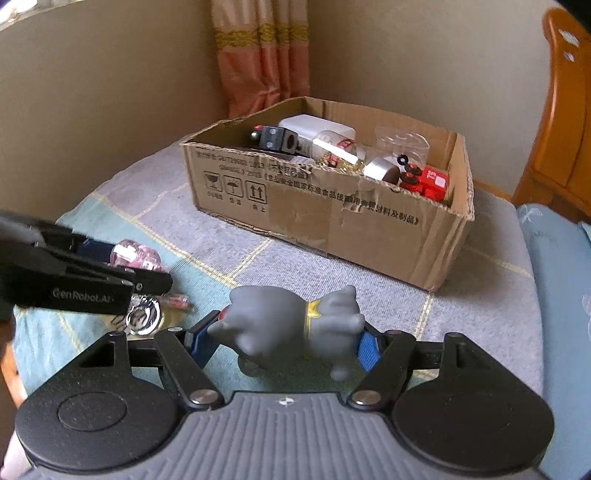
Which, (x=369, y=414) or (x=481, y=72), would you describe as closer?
(x=369, y=414)

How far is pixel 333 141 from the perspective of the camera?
0.263m

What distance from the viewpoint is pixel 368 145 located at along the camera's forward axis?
1.263 ft

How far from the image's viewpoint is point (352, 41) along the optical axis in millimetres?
675

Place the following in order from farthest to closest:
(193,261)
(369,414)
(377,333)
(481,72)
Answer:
(481,72) > (193,261) > (377,333) > (369,414)

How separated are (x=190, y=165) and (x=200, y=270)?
0.102 m

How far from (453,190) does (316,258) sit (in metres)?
0.168

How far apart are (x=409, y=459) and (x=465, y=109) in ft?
3.051

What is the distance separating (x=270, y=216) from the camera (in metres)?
0.235

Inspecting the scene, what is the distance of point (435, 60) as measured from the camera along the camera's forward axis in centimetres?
58.2

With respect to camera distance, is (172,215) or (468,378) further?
(172,215)

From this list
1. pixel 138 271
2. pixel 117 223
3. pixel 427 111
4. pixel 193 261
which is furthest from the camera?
pixel 427 111

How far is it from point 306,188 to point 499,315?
199mm

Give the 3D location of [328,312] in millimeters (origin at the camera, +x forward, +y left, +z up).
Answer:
(120, -19, -26)

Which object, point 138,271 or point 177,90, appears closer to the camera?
point 138,271

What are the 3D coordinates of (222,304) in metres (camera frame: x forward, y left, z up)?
(0.202, 0.048, -0.038)

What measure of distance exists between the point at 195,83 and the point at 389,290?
0.706m

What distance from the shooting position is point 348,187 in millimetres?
179

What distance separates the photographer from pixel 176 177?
0.335 metres

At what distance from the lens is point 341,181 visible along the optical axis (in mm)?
179

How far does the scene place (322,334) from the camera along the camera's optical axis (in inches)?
4.64

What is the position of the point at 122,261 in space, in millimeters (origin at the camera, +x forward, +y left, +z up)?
(191, 130, -7)
